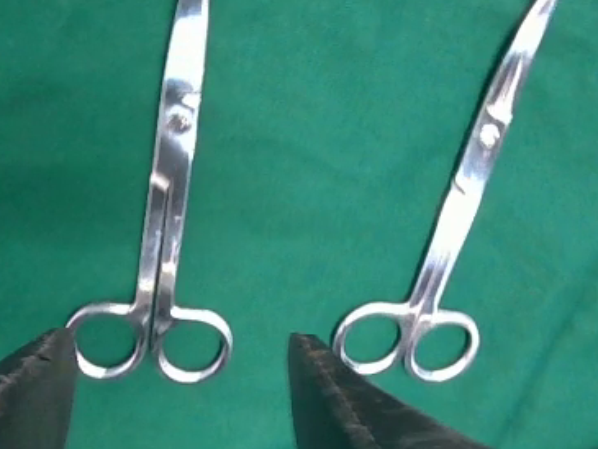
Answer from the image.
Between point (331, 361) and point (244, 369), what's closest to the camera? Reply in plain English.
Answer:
From the camera's viewpoint, the closer of point (331, 361) and point (244, 369) is point (331, 361).
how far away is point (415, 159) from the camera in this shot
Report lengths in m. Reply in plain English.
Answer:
The depth of point (415, 159) is 0.201 m.
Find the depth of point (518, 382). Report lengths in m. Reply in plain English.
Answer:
The distance between the lens and point (518, 382) is 0.248 m.
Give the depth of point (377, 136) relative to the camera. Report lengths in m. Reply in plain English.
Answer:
Point (377, 136) sits 0.195 m from the camera.
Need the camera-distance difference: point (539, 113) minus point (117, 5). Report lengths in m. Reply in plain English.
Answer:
The range offset of point (539, 113) beyond point (117, 5) is 0.041 m.
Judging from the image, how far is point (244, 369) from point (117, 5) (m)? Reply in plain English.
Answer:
Point (117, 5) lies at a distance from point (244, 369) of about 0.122 m.
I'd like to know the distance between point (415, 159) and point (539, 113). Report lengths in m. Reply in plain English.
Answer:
From point (415, 159) to point (539, 113) it is 0.039 m.
